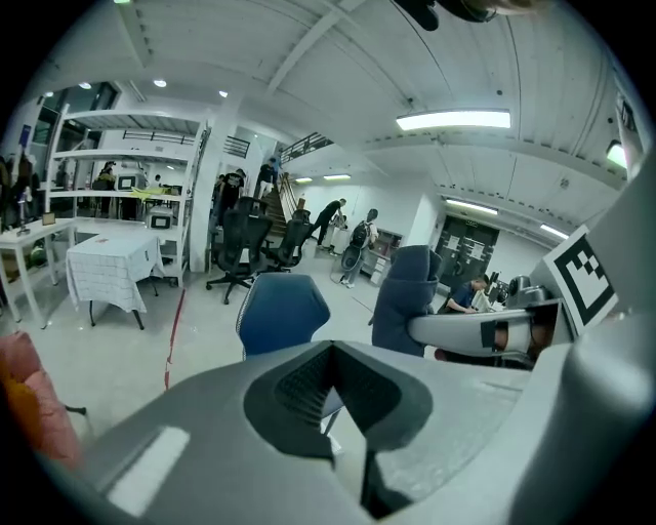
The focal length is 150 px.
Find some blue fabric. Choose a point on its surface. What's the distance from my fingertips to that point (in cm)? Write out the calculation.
Where the fingertips would meet: at (341, 335), depth ≈ 11.0 cm
Blue fabric: at (285, 309), depth ≈ 68.3 cm
Ahead = object depth − fingertip depth = 68.3 − 11.0 = 57.3 cm
Right of the fingertips ≈ -21.6 cm
Down from the fingertips ≈ 15.2 cm
Distance = √(ahead² + right² + down²) = √(57.3² + (-21.6)² + 15.2²) = 63.1 cm
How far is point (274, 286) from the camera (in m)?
0.644
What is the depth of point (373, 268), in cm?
351.8
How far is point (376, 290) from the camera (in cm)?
305.9
